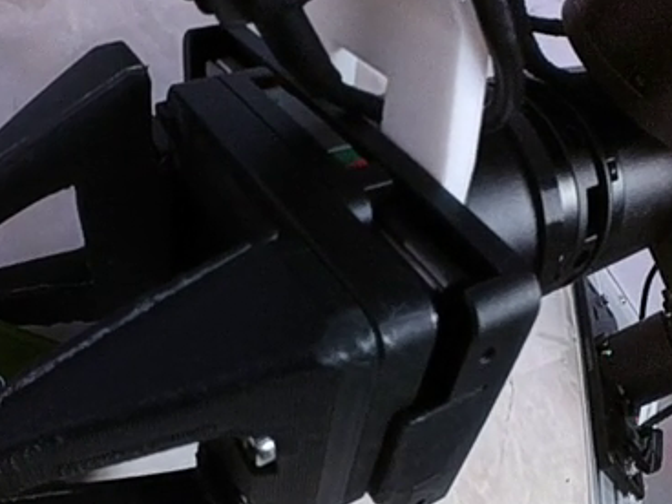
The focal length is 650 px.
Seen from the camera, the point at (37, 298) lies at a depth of 13.6 cm.
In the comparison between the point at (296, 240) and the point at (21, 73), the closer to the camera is the point at (296, 240).
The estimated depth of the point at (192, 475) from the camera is 10.7 cm.
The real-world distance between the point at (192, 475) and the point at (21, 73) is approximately 14.7 cm.
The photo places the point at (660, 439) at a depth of 42.6 cm.
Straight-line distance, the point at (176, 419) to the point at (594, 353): 44.8 cm.
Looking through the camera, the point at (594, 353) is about 46.2 cm away.
